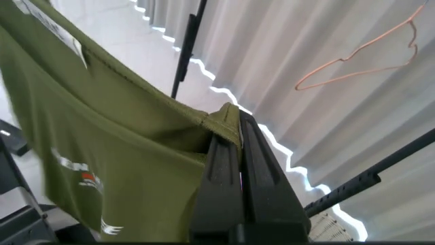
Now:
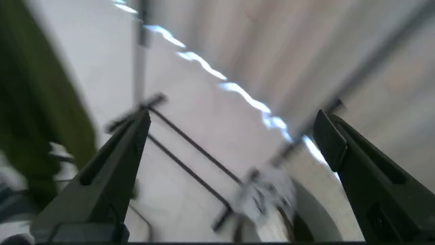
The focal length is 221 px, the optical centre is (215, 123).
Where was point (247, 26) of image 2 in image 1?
[282, 72]
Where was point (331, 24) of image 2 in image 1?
[369, 83]
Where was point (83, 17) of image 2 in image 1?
[131, 44]
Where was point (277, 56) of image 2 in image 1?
[309, 105]
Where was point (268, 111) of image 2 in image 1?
[292, 158]
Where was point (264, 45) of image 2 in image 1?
[296, 92]
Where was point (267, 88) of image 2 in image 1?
[295, 134]
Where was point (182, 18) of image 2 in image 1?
[220, 56]
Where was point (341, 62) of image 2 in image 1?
[377, 122]
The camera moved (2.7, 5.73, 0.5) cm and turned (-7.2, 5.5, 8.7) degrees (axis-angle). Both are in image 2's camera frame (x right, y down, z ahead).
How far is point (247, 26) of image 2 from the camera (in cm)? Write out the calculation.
In image 1: (282, 72)
Lens distortion: small
Without the rotation = (282, 72) rotated by (7.2, -5.5, -8.7) degrees = (251, 35)
Parallax in y = 35 - 26 = 9 px, too small to triangulate
Estimated depth ≈ 133.3 cm
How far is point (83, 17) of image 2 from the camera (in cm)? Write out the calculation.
In image 1: (131, 44)
Lens distortion: small
Without the rotation = (131, 44) rotated by (7.2, -5.5, -8.7) degrees = (86, 24)
Parallax in y = 24 - 17 = 7 px, too small to triangulate
Estimated depth ≈ 162.0 cm
